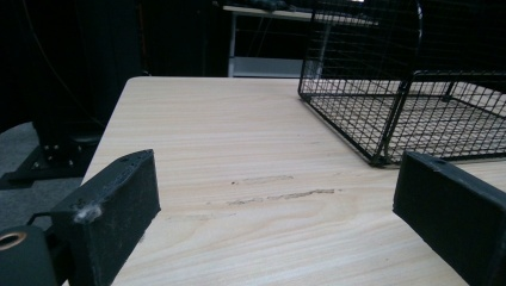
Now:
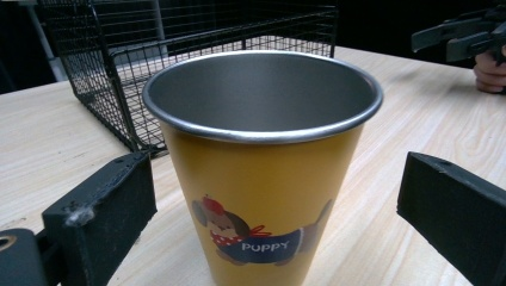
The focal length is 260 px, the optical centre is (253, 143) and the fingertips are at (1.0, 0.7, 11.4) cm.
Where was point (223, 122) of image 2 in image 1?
out of view
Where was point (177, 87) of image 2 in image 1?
out of view
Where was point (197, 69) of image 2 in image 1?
out of view
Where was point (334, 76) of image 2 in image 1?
out of view
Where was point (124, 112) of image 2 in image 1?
[391, 122]
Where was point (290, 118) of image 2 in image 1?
out of view
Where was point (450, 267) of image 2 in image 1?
out of view
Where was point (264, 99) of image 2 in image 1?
out of view
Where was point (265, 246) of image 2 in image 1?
out of view
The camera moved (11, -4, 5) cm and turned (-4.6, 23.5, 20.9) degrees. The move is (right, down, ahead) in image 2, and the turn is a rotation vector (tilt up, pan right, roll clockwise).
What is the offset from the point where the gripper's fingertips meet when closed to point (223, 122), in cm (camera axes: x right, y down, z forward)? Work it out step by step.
Same point in image 1: out of view, so can't triangulate
Depth: about 13.7 cm
Right of the camera = (x - centre x) * depth / focal length = (223 - 253) * 13.7 / 260 = -1.6 cm
Down from the camera = (y - centre y) * depth / focal length = (122 - 143) * 13.7 / 260 = -1.1 cm
From the fingertips = (right, down, depth) - fingertips = (-1.6, -1.1, 13.7) - (1.0, 0.7, 11.4) = (-2.6, -1.8, 2.3) cm
Is that point where the fingertips would close? no
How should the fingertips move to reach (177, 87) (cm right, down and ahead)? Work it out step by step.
Same point in image 1: out of view, so can't triangulate
Depth: about 11.3 cm
Right of the camera = (x - centre x) * depth / focal length = (177 - 253) * 11.3 / 260 = -3.3 cm
Down from the camera = (y - centre y) * depth / focal length = (87 - 143) * 11.3 / 260 = -2.4 cm
From the fingertips = (right, down, depth) - fingertips = (-3.3, -2.4, 11.3) - (1.0, 0.7, 11.4) = (-4.3, -3.1, -0.1) cm
Is that point where the fingertips would close? no
